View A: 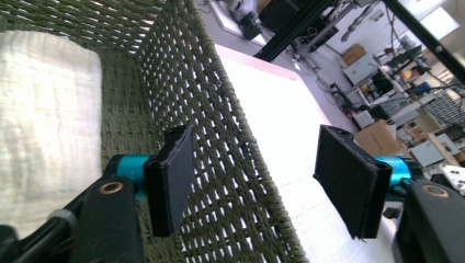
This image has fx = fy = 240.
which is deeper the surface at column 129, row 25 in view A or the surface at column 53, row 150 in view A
surface at column 129, row 25 in view A
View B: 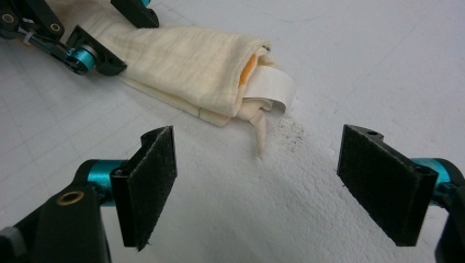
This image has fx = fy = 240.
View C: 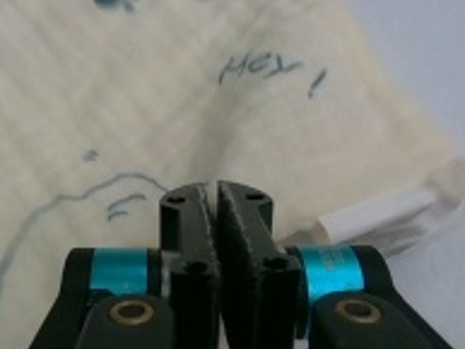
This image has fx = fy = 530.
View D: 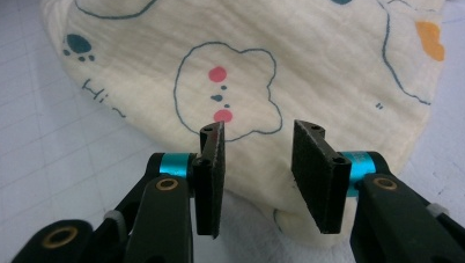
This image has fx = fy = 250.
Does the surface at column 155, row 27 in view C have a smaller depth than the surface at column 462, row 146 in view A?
Yes.
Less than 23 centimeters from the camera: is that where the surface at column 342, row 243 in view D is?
Yes.
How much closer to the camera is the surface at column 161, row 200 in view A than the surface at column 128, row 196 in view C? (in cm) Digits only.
6.6
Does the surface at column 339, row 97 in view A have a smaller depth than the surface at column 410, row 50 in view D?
No.
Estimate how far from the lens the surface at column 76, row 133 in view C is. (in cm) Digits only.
14.7
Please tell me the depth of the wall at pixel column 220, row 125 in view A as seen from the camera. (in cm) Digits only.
17.8
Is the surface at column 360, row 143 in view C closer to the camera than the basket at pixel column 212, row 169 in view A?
Yes.
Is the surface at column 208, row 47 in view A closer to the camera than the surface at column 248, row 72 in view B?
No.
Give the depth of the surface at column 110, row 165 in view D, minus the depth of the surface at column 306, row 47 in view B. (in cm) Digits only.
-7.2
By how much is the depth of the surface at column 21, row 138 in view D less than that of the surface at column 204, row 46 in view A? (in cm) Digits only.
5.4
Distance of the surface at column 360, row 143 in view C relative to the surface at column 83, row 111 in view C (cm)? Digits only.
7.7
